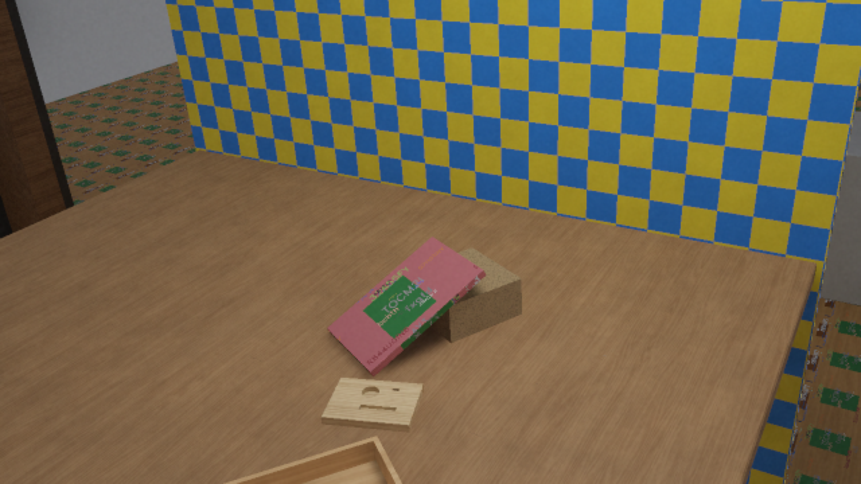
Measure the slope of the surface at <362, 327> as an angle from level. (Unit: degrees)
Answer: 26°
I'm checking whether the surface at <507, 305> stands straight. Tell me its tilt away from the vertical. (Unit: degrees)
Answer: 0°
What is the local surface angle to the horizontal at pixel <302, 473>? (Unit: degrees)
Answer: 90°
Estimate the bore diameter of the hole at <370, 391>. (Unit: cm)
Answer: 2.0 centimeters
